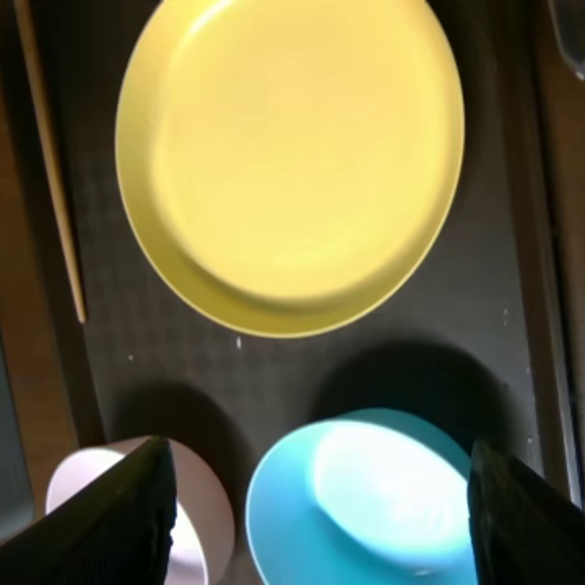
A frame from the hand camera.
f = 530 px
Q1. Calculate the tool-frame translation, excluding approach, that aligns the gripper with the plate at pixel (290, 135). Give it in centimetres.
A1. 1.4 cm left, then 3.2 cm up.

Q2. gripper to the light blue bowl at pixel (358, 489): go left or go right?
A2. Right.

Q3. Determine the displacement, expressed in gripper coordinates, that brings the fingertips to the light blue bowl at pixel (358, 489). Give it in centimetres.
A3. 2.1 cm right, then 13.7 cm down, then 13.5 cm forward.

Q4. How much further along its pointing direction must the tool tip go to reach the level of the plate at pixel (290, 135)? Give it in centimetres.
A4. About 19.8 cm.

